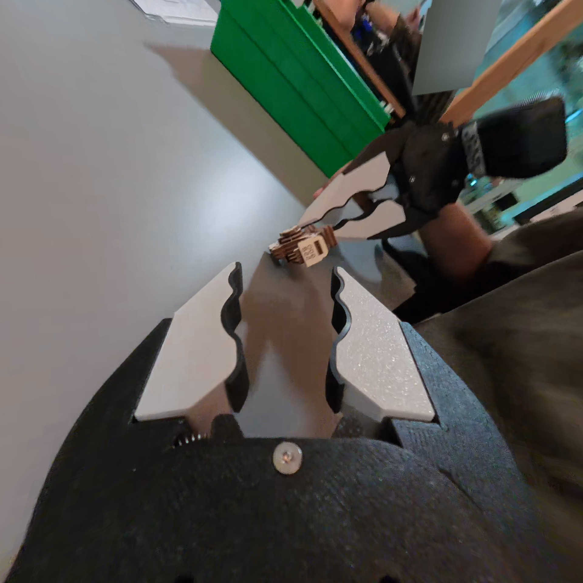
- Where along the depth axis is the point at x=532, y=108, counting from the camera? Report lengths in millimetres. Roughly is fine. Just the number.
= 135
- Tell me the distance from the viewpoint to the smooth grey table at x=110, y=189. Report lengths in millimetres. Roughly is fine. Just the number.
= 160
- Find the depth of the point at x=124, y=129. Report lengths in millimetres. Roughly is fine. Just the number.
= 189
- Which object has the greater depth, the point at x=445, y=523 or the green ribbed plastic bin at x=293, y=79?
= green ribbed plastic bin at x=293, y=79
